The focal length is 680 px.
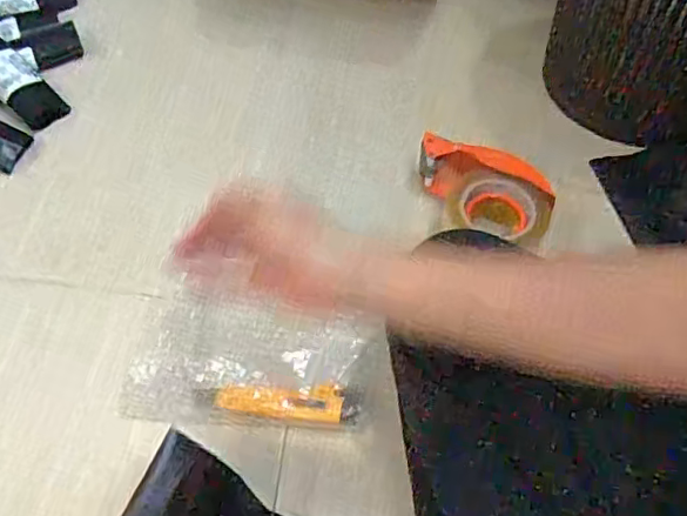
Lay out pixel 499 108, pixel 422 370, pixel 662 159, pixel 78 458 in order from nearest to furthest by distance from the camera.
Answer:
pixel 422 370, pixel 78 458, pixel 662 159, pixel 499 108

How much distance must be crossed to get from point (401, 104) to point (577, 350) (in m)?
0.803

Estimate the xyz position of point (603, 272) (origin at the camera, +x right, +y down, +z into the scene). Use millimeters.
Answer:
(169, 8, 450)

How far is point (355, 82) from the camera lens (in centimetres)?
116.9

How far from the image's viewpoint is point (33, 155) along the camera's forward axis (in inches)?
34.63

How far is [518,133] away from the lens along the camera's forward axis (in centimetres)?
122.7

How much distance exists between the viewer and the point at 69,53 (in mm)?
984

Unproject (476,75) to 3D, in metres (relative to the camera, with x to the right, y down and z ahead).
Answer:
(0.230, -0.316, 1.157)

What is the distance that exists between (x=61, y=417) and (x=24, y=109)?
1.518 feet

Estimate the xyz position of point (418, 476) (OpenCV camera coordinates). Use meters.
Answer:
(0.063, 0.182, 0.587)

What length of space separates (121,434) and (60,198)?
1.118 ft

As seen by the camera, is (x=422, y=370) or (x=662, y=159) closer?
(x=422, y=370)

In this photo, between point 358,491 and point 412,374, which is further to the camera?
point 358,491

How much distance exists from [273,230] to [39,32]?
2.349 feet

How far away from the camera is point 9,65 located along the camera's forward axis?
0.917 m

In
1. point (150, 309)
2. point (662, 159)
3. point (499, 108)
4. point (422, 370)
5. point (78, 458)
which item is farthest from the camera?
point (499, 108)

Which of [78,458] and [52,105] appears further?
[52,105]

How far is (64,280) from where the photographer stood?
2.619ft

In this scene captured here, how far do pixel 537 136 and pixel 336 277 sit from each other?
85.4cm

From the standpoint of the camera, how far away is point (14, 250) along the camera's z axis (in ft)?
2.666

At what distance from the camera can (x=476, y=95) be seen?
117.6cm

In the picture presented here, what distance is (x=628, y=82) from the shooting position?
2.895ft

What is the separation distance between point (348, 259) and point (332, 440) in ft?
0.849
